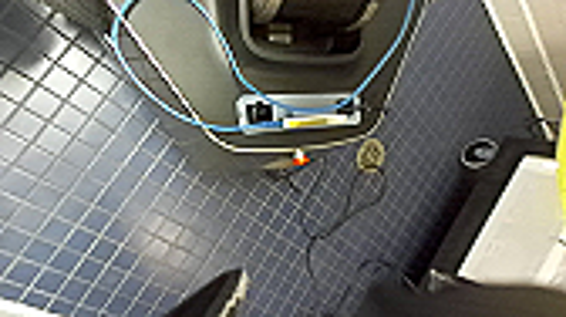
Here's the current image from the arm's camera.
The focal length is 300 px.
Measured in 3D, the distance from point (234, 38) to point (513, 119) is 1514 millimeters.
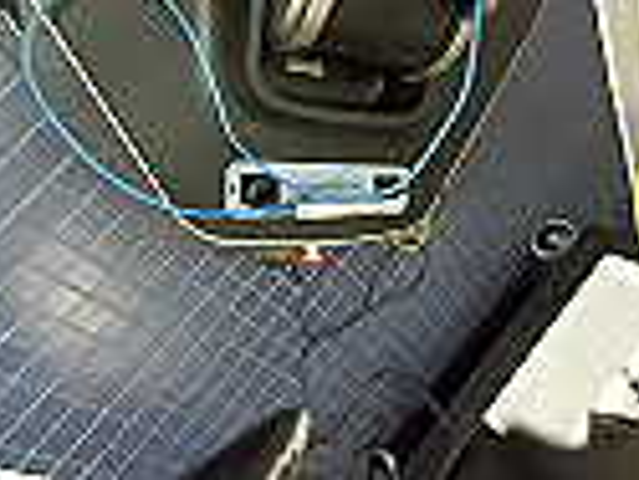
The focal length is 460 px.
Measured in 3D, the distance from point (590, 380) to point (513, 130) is 625 millimeters.
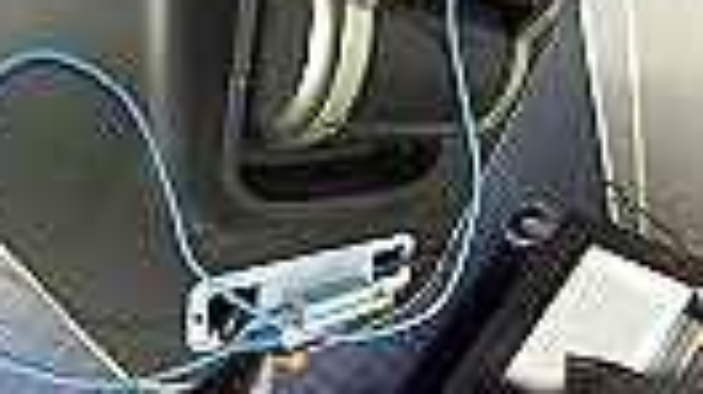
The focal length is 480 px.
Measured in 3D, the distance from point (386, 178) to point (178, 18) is 205 millimeters.
